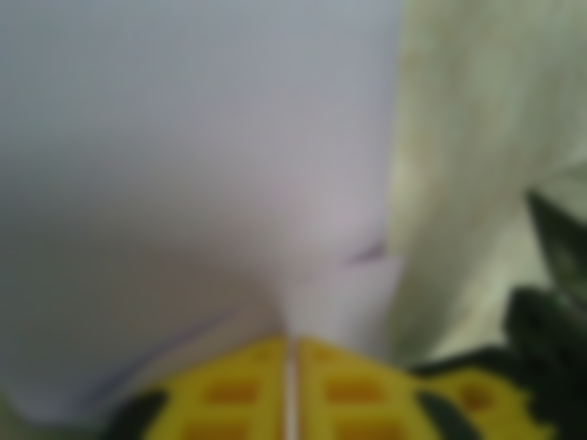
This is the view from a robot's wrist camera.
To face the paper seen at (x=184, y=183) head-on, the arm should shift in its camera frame up.
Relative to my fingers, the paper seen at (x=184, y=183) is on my left.
